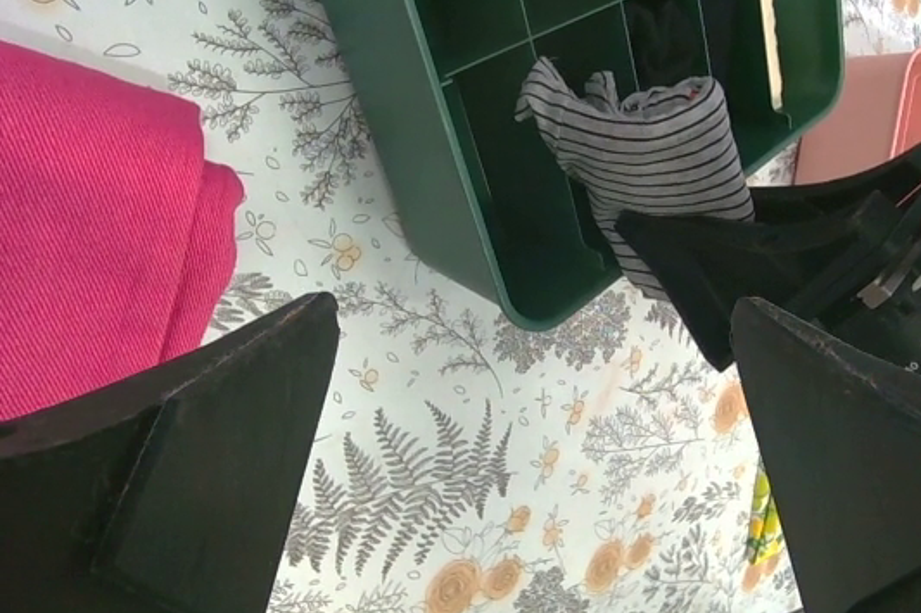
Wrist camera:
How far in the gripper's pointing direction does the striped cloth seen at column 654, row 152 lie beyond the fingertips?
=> 0.112 m
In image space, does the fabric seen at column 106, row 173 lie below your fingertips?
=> no
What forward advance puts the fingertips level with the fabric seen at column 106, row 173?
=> 0.067 m
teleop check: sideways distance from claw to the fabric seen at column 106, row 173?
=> 0.136 m to the left
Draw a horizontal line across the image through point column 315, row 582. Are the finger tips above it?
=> yes
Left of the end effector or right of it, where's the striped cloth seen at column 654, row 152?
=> right
